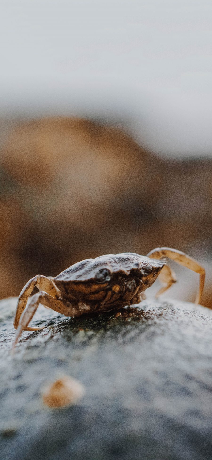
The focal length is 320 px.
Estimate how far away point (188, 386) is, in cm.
8.2
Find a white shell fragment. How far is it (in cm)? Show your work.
Pixel: (63, 393)
Endpoints: (42, 398), (83, 386)
Apparent span = sqrt((83 - 42)**2 + (398 - 386)**2) = 43 px
Real span ~ 1.1 cm
Distance = focal length * real span / apparent span = 320 * 1.1 / 43 = 8.2 cm
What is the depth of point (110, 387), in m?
0.083
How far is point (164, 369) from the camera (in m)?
0.088
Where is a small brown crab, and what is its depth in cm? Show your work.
Pixel: (102, 284)
Endpoints: (16, 306), (195, 261)
Apparent span = sqrt((195 - 16)**2 + (306 - 261)**2) = 185 px
Real span ~ 7.0 cm
Distance = focal length * real span / apparent span = 320 * 7.0 / 185 = 12.1 cm
